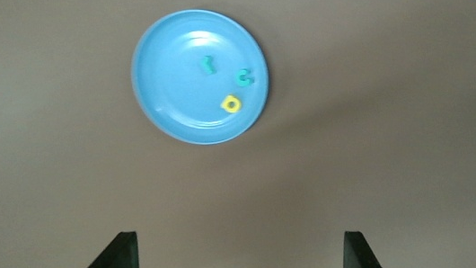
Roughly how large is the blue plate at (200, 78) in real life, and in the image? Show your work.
Physical size ~ 20.0 cm
Edge pixels: (132, 77), (268, 77)
Size in pixels = 268 - 132 = 136 px
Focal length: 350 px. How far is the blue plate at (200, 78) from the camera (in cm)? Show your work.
Depth = focal length * physical size / size in pixels = 350 * 20.0 / 136 = 51.5 cm
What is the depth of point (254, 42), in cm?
47.8
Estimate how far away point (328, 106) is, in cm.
52.2
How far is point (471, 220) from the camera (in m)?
0.555
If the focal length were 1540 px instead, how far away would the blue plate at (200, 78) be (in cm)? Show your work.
Depth = focal length * physical size / size in pixels = 1540 * 20.0 / 136 = 226.5 cm
